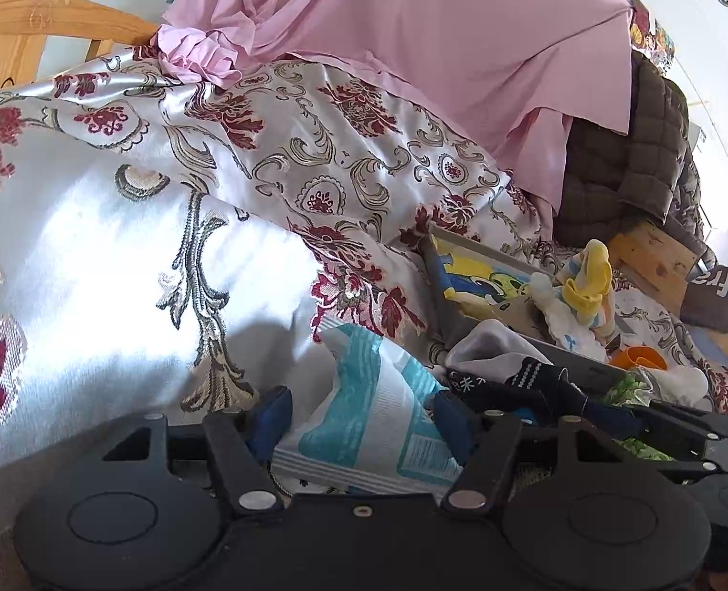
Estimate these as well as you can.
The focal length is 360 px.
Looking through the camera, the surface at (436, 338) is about 0.30 m away.
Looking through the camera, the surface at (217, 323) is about 0.14 m away.
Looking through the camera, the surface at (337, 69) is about 0.61 m away.
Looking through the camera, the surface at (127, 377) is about 0.10 m away.
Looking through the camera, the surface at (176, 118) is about 0.27 m away.
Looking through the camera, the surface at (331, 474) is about 0.11 m away.
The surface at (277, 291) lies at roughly 0.17 m from the camera.
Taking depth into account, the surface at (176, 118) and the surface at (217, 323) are 0.24 m apart.
